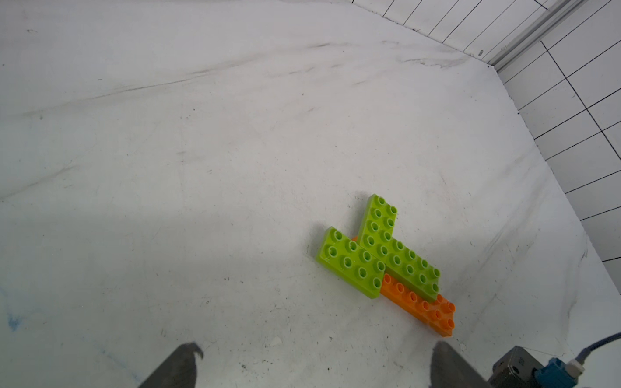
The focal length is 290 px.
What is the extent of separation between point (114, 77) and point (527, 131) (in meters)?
0.765

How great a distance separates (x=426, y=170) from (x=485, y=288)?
15.2 cm

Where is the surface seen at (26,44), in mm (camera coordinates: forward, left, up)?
(213, 216, 107)

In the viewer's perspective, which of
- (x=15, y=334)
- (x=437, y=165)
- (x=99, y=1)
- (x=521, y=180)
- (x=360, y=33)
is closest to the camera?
(x=15, y=334)

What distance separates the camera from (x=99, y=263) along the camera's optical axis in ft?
0.599

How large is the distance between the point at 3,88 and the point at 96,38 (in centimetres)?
8.1

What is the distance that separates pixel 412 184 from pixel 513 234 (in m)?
0.196

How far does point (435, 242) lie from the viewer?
0.356 metres

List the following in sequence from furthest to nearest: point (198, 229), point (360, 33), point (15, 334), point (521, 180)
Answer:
point (521, 180) > point (360, 33) > point (198, 229) > point (15, 334)

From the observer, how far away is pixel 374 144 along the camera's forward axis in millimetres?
377

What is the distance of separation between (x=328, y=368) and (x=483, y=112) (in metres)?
0.564

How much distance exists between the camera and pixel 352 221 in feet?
1.000

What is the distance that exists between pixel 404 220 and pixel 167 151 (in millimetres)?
257

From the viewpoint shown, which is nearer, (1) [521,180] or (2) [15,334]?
(2) [15,334]

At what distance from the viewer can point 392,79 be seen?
1.549 feet

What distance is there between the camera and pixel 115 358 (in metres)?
0.168

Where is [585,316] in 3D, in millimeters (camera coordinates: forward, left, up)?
(451, -399, -167)

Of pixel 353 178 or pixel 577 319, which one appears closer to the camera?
pixel 353 178

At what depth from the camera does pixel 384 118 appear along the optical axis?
0.412 metres

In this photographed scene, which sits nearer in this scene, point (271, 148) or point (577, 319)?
point (271, 148)

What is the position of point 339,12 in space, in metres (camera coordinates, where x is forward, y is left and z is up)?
(0.476, -0.047, 0.278)

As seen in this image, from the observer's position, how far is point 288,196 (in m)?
0.278

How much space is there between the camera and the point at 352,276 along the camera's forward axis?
25.4 centimetres
